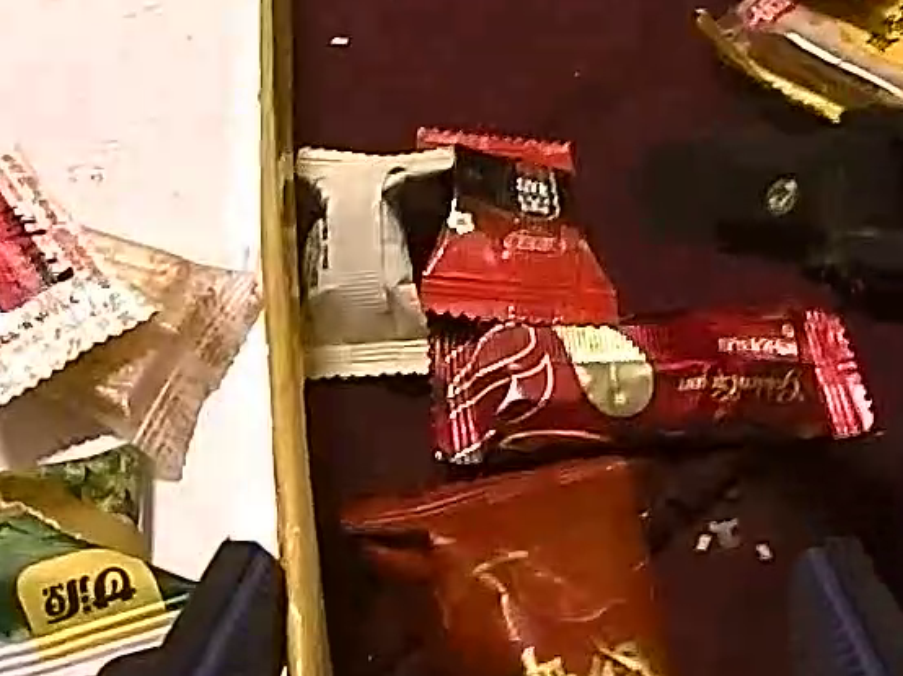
Query: Which side of centre would the red bar wrapper at [709, 370] appear on in a copy of this photo wrongly mirrored left-to-right twice, right or left?
Result: right
Query: If the red bar wrapper at [709, 370] were pushed sideways toward the image's nearest edge, would it go right or left?
Result: right
